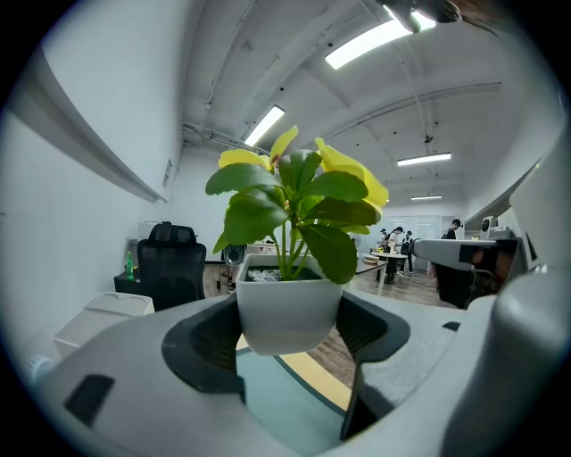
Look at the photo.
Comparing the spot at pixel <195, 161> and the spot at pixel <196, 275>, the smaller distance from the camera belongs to the spot at pixel <196, 275>.
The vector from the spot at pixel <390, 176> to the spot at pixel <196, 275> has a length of 6.7 m.
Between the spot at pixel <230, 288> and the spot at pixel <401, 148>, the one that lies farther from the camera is the spot at pixel <401, 148>.
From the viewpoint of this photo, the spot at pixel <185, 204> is 3.0 m away.
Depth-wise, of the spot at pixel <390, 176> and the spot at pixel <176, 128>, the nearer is the spot at pixel <176, 128>.
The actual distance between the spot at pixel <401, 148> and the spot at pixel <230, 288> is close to 5.5 m.
